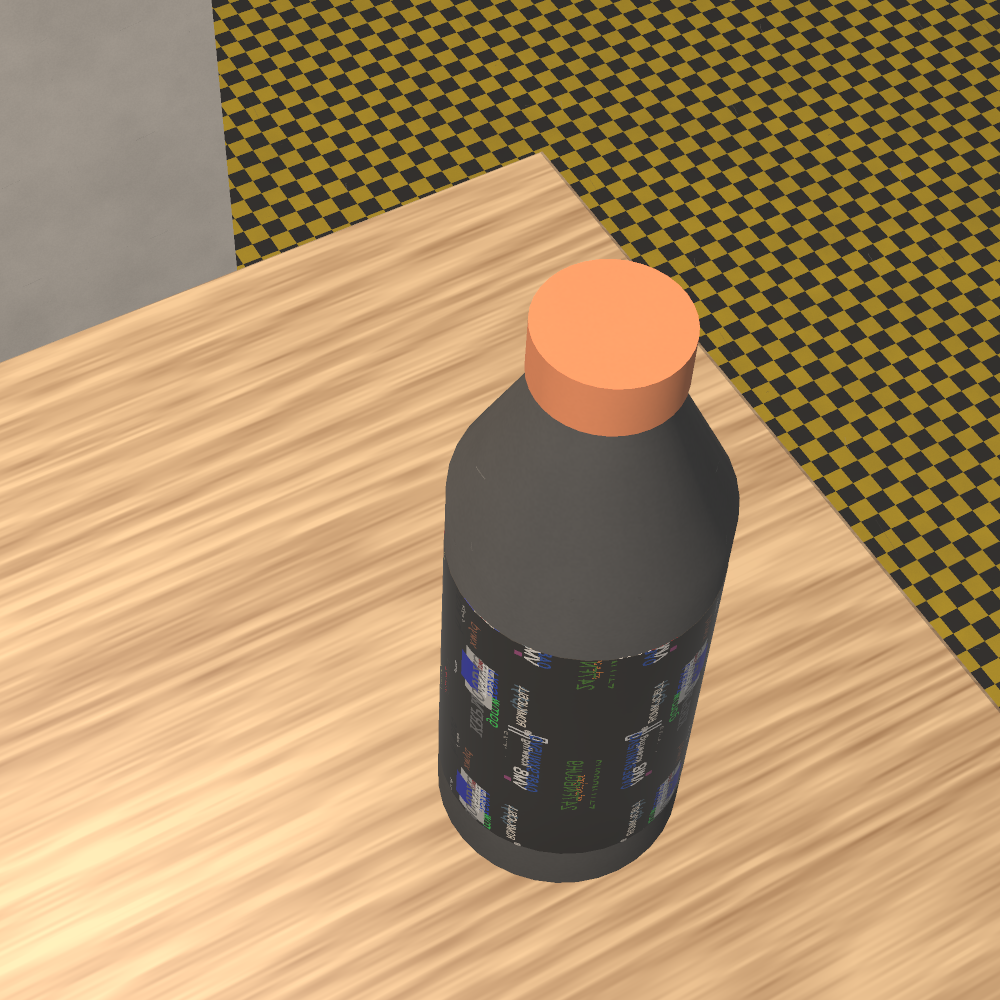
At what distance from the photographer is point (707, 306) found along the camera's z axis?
59.20 inches

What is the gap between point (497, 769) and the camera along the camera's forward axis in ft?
1.447

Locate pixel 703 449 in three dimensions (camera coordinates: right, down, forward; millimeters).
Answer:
(38, -9, 383)

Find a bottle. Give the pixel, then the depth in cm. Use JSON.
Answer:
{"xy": [582, 581], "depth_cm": 38.0}

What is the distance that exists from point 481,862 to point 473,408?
5.26 inches

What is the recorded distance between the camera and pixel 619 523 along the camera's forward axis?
37.4 centimetres

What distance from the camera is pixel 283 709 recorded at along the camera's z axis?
0.499m

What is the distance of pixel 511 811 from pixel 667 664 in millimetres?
65

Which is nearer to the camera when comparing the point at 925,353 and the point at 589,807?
the point at 589,807

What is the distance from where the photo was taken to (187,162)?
3.090 ft

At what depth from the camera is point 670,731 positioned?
17.12 inches

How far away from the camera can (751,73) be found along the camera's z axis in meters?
1.652

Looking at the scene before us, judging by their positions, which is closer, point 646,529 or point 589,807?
point 646,529

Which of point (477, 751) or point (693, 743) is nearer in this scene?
point (477, 751)

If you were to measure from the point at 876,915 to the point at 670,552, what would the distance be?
0.136 meters

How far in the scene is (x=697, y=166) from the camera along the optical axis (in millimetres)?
1588

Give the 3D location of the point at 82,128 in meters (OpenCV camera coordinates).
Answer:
(-0.180, -0.160, 0.893)

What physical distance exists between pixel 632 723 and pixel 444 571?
0.162 ft
